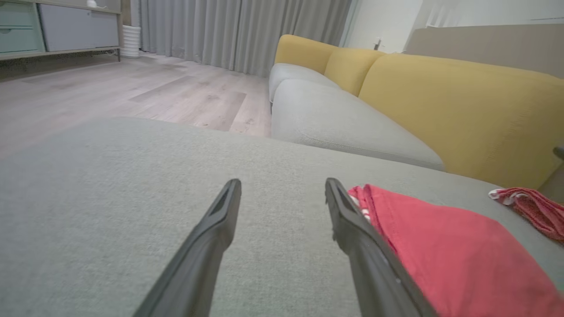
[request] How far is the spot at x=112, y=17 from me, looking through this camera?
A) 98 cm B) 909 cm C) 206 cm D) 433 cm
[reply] C)
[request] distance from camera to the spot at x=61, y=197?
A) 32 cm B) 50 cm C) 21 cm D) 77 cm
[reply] C)
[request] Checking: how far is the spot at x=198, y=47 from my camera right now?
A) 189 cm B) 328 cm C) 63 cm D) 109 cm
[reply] B)
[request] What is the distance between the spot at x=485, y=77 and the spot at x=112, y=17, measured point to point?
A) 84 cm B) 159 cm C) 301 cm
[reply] C)
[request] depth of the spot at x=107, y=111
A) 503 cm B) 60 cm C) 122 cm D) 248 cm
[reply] C)
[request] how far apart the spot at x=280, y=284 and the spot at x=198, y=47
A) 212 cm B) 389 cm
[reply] B)
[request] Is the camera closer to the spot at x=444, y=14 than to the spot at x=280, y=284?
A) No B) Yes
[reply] A)
